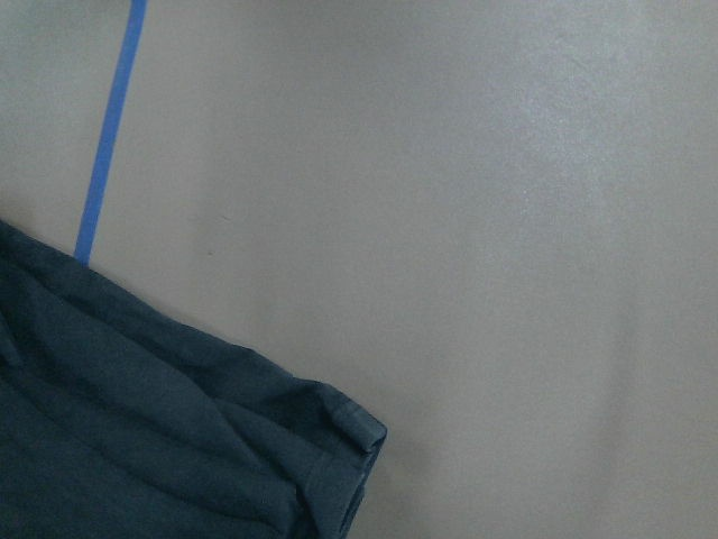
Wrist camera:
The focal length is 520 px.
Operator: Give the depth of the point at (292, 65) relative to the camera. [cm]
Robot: 30cm
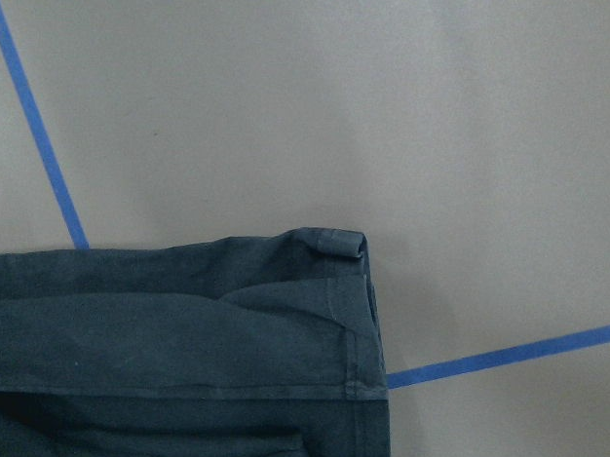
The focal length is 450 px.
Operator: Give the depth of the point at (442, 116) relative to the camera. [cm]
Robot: 25cm
